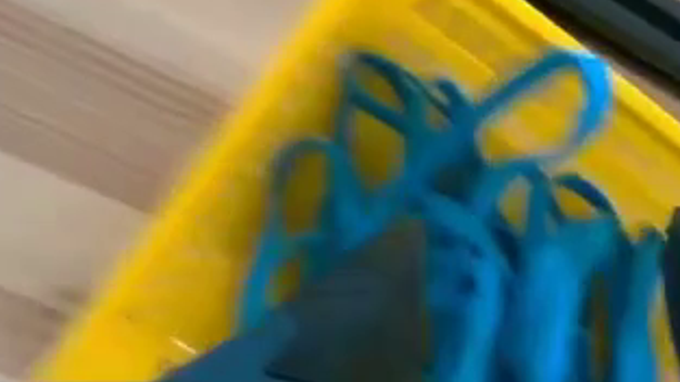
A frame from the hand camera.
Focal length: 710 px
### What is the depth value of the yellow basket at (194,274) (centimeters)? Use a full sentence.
In this image, the depth of the yellow basket at (194,274) is roughly 18.2 centimeters.

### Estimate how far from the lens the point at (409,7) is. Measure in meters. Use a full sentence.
The point at (409,7) lies at roughly 0.164 meters from the camera.

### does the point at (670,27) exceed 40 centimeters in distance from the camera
Nope

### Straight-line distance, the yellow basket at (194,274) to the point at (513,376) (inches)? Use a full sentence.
The estimated distance from the point at (513,376) to the yellow basket at (194,274) is 3.1 inches.

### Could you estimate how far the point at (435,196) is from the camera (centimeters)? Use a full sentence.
The point at (435,196) lies at roughly 17.0 centimeters from the camera.

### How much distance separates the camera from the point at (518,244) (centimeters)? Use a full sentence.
From the viewpoint of this photo, the point at (518,244) is 17.0 centimeters away.

